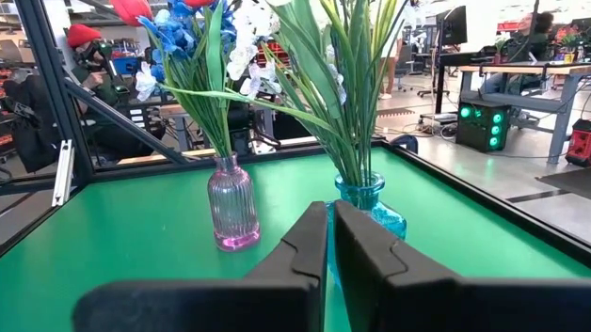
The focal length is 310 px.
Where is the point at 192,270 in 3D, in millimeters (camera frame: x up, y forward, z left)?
(-134, 387, 132)

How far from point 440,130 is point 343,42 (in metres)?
4.298

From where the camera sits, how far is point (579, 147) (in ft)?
8.856

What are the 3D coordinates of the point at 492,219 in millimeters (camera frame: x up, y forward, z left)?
(-80, 446, -293)

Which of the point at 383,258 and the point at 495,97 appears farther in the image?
the point at 495,97

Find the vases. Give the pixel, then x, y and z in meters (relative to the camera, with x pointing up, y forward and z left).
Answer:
(232, 207), at (-0.051, 0.377, 0.078)

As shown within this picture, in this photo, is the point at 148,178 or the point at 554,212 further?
the point at 554,212

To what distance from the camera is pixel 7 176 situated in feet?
2.425

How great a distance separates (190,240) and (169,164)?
1.199 ft

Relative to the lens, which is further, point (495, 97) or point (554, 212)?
point (495, 97)

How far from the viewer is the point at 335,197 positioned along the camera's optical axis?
551 mm

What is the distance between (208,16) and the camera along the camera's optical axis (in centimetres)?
28.9

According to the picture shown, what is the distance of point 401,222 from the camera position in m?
0.268

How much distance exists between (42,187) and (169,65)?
0.642 metres

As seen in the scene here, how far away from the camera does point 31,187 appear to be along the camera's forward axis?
2.322ft

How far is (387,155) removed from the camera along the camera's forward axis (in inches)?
29.50

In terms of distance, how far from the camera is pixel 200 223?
1.638ft

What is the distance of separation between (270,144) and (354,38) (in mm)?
626
